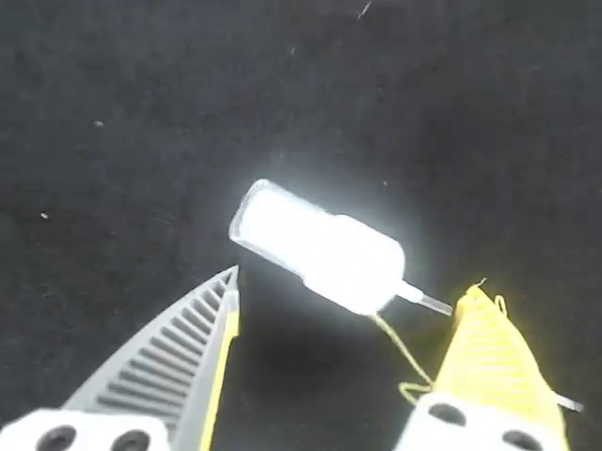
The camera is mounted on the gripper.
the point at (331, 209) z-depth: 12.1 centimeters.
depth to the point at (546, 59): 10.6 centimeters.
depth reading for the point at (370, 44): 10.4 centimeters.
